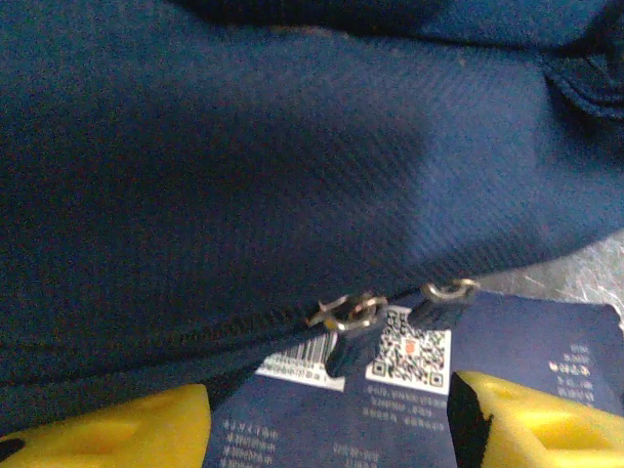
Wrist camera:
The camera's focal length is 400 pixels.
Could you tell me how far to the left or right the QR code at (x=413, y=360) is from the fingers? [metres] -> right: 0.026
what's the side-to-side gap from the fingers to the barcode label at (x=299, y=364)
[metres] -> left: 0.009
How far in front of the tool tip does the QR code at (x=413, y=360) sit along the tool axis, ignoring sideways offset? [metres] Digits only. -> 0.027
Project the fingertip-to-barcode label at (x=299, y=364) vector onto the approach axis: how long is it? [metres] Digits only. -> 0.025
